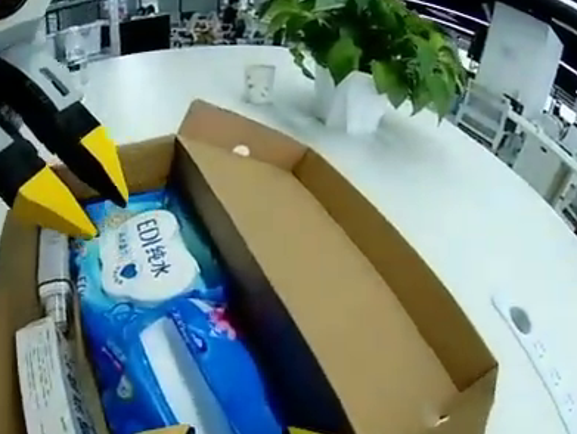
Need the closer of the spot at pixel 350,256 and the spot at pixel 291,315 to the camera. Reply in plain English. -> The spot at pixel 291,315, by the look of it.
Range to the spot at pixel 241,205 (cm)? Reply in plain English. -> 21 cm, roughly.
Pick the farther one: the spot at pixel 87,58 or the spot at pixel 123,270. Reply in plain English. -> The spot at pixel 87,58, by depth.
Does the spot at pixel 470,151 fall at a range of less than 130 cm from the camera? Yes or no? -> yes
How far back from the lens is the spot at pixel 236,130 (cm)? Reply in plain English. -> 31 cm from the camera.
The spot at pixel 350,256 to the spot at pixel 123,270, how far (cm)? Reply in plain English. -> My estimate is 19 cm.
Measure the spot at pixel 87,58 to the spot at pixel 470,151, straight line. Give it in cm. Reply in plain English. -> approx 206 cm
